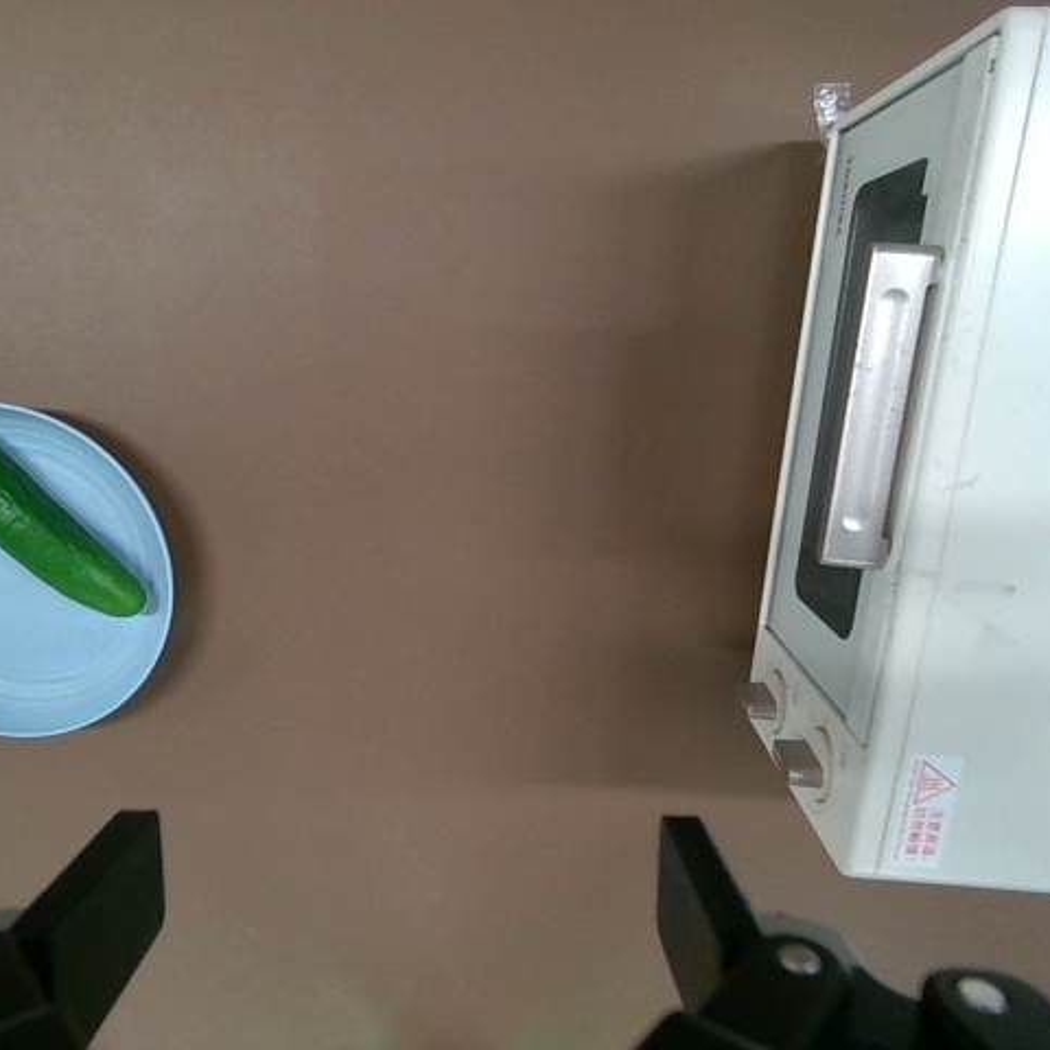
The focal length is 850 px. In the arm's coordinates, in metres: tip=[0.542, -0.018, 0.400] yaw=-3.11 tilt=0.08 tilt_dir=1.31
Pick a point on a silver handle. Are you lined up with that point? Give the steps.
Silver handle: pixel (900, 267)
Spot straight below the gripper: (482, 480)
Offset right in the image ≈ 0.173 m
Offset up in the image ≈ 0.113 m
Image right, in the arm's axes = (cos(yaw), sin(yaw)) = (cos(-3.11), sin(-3.11)) = (-1.000, -0.032)
Image up, in the arm's axes = (-sin(yaw), cos(yaw)) = (0.032, -1.000)
Move = offset right · image right + offset up · image up = 0.173 · (-1.000, -0.032) + 0.113 · (0.032, -1.000) = (-0.169, -0.119) m
New position = tip + move = (0.542, -0.018) + (-0.169, -0.119) = (0.373, -0.137) m
Distance to move = √((-0.169)² + (-0.119)²) = 0.207 m
Lined up (within 0.02 m)? 0.207 ≥ 0.02, so no
